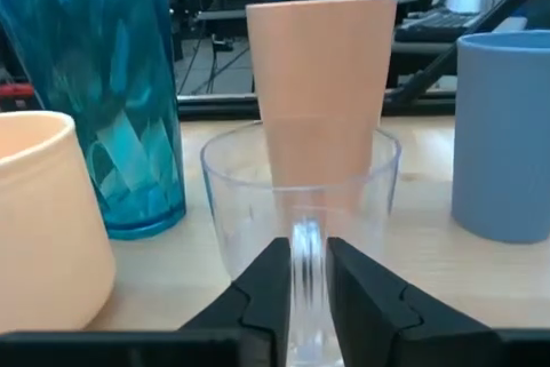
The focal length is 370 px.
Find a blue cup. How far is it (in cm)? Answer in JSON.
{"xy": [544, 80], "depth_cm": 16.3}
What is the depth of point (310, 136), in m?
0.20
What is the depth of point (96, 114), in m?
0.20
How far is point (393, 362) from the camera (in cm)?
6.1
